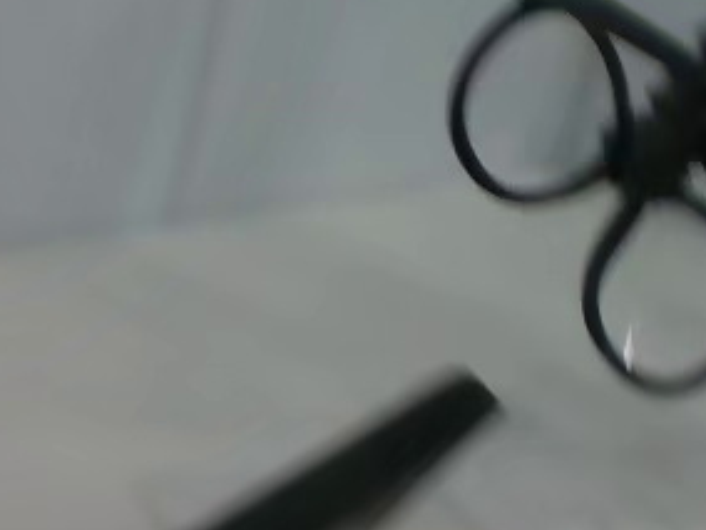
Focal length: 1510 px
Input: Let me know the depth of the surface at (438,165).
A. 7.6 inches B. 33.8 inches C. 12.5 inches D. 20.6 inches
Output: B
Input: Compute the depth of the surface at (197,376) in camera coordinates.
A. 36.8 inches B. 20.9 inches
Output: B
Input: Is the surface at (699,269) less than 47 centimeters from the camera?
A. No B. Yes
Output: A
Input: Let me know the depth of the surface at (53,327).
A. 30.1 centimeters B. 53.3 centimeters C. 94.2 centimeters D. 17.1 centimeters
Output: B
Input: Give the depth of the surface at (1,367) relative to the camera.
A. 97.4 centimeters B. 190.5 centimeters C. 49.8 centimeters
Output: C
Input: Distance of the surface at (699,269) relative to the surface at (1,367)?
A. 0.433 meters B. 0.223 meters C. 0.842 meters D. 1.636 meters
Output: A
